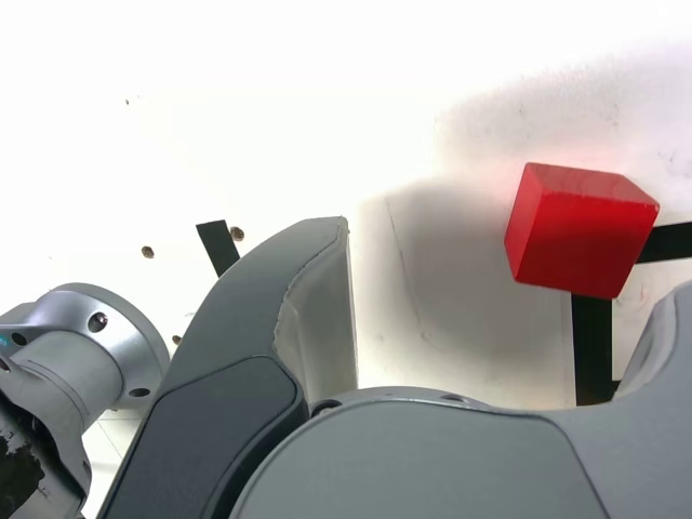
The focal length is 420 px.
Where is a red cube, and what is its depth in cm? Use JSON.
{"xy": [580, 226], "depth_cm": 15.6}
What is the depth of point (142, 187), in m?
0.24
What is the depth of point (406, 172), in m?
0.20
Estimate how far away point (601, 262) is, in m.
0.16
